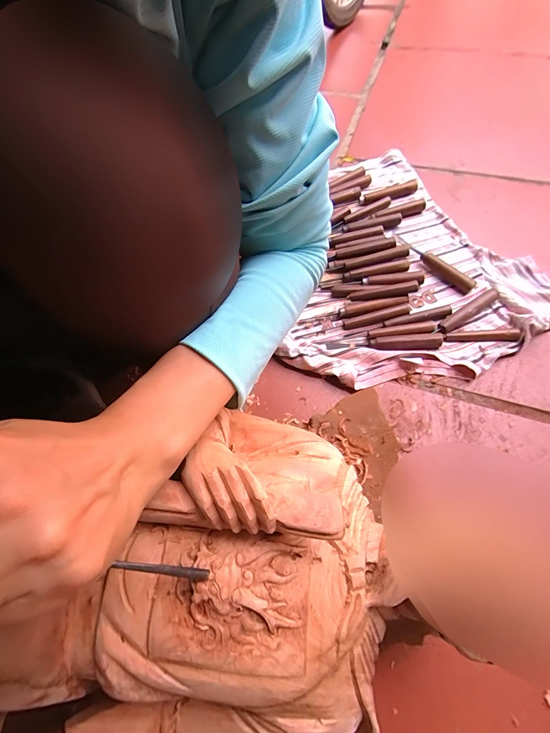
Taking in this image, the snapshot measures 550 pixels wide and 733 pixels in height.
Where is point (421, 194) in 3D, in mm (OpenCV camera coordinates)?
(306, -358, 690)

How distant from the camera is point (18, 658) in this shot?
18.4cm

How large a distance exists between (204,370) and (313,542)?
133 mm

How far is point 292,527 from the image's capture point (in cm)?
18.0

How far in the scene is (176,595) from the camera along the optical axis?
0.608 feet

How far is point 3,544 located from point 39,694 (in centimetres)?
16.1

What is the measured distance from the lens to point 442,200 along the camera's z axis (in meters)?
0.727

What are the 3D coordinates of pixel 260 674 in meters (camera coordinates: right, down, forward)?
(-0.008, 0.169, 0.181)

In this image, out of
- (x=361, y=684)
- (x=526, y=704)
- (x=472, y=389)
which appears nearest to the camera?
(x=361, y=684)

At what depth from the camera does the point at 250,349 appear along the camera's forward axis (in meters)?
0.215

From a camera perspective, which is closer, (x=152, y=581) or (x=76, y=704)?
(x=152, y=581)

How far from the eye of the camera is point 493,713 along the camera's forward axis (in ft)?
1.112

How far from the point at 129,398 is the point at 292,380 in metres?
0.356

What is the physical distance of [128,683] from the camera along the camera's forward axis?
0.592 ft

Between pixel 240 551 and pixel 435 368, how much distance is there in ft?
1.378

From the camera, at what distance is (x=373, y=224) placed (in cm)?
64.2

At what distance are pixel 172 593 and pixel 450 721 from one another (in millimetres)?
367

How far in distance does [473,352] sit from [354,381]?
0.633 feet

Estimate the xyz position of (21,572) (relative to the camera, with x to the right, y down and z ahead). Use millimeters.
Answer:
(-80, 65, 104)

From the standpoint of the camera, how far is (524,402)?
48.2 centimetres

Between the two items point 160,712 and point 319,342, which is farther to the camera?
point 319,342

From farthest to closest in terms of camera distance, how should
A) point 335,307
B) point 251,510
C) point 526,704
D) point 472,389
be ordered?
point 335,307, point 472,389, point 526,704, point 251,510

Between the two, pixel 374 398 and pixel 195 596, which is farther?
pixel 374 398
